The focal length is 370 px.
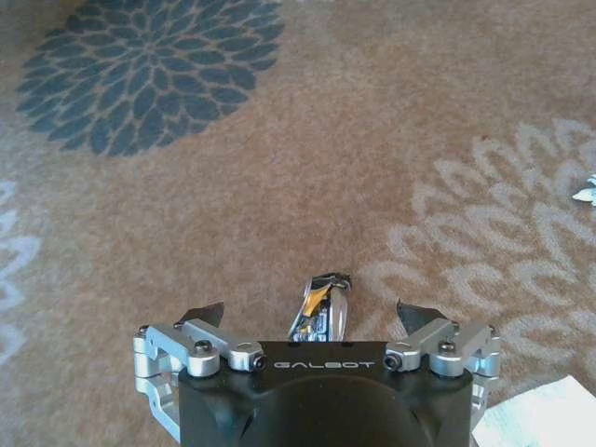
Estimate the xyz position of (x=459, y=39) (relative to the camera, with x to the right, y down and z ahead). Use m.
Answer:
(0.203, -0.228, 0.441)

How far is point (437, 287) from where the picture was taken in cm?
31.0

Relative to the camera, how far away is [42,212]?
39.9 centimetres

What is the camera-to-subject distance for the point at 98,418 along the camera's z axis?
11.62 inches

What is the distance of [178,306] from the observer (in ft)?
1.086

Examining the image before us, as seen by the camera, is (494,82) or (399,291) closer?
(399,291)

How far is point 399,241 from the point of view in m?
0.333

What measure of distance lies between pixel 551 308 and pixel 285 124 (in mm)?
309

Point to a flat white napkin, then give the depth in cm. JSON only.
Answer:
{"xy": [545, 413], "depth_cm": 25.5}

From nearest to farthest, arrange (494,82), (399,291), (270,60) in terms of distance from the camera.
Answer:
1. (399,291)
2. (494,82)
3. (270,60)

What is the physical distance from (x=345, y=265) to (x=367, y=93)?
0.698 ft

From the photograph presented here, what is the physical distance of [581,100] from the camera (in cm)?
37.9

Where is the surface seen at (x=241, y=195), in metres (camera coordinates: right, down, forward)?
(-0.053, -0.032, 0.378)

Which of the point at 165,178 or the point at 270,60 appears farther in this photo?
the point at 270,60

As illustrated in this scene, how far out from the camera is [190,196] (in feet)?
1.262

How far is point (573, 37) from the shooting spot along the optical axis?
1.375ft

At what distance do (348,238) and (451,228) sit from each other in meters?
0.094

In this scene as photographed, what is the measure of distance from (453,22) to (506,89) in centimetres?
12.5
